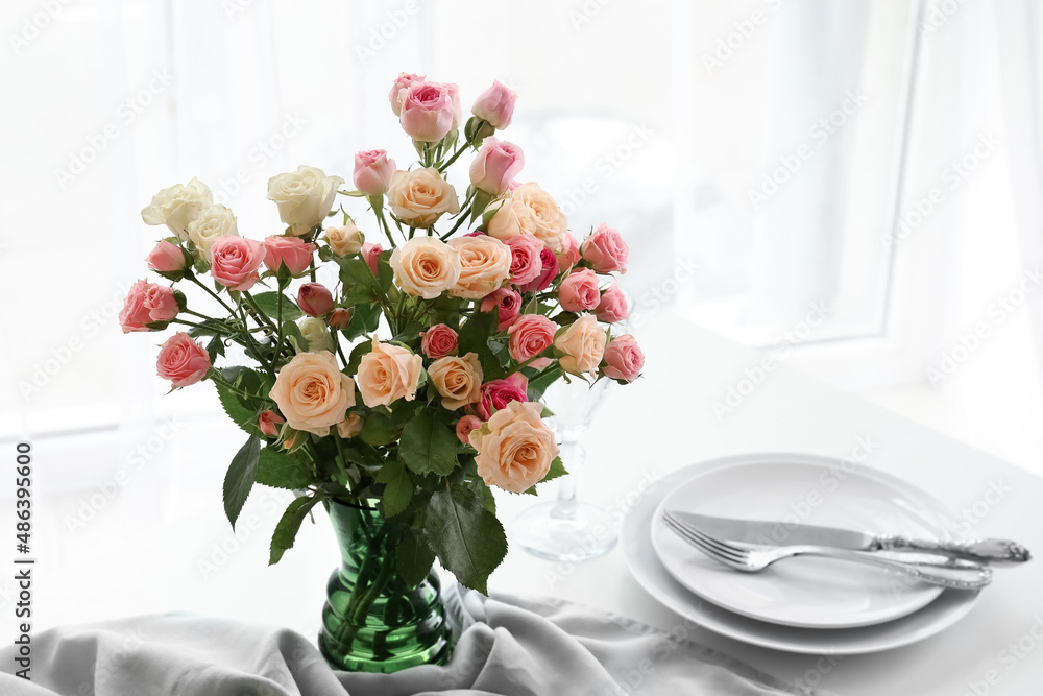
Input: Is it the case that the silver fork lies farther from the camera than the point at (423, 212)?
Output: yes
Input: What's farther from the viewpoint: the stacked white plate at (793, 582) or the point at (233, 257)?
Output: the stacked white plate at (793, 582)
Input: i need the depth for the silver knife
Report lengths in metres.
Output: 1.032 m
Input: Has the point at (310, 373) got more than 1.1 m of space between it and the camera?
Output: no
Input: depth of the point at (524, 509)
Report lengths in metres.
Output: 1.133 m
